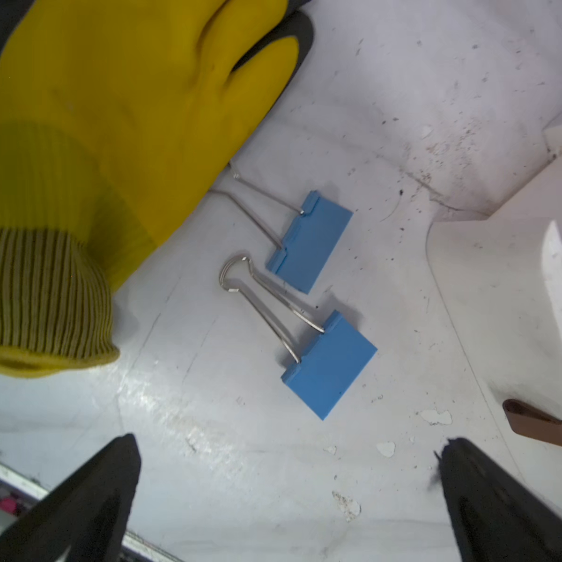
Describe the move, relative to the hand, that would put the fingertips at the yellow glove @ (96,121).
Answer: The gripper-frame move from the fingertips to the yellow glove is 0.081 meters left, 0.083 meters up and 0.079 meters forward.
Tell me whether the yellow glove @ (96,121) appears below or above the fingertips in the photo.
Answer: The yellow glove @ (96,121) appears above the fingertips in the photo.
